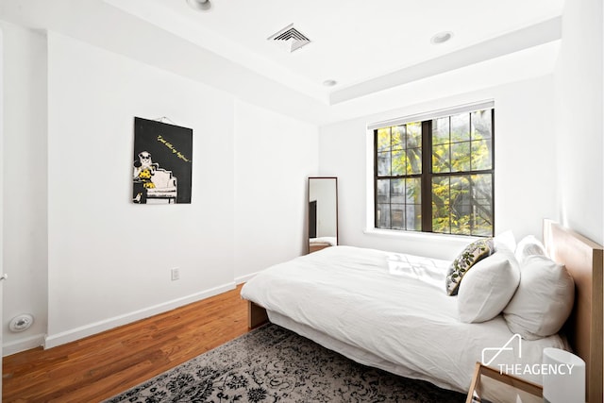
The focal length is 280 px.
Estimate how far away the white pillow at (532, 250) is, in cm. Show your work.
Endpoints: (514, 253), (544, 247)
Real size ≈ 20.0 cm
Apparent size = √((544 - 514)² + (253 - 247)²) = 31 px
Distance = focal length × real size / apparent size = 280 × 20.0 / 31 = 180.6 cm
